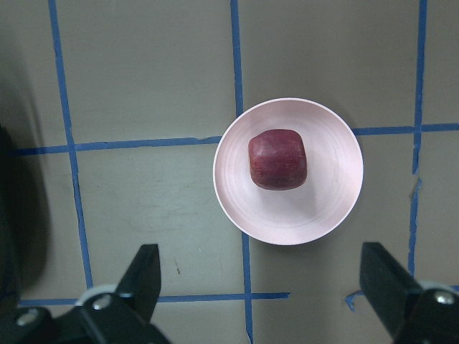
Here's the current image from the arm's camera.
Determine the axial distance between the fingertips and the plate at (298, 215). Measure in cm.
~30.1 cm
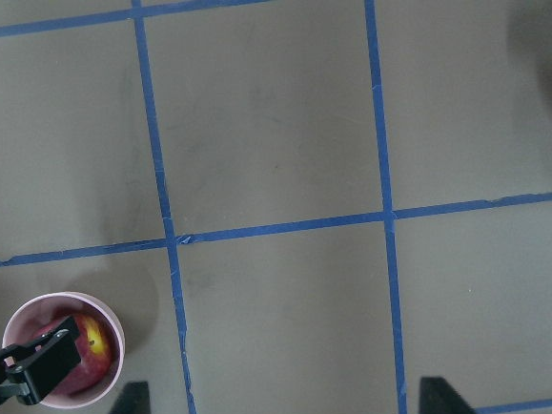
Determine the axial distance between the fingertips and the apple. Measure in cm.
~27.6 cm
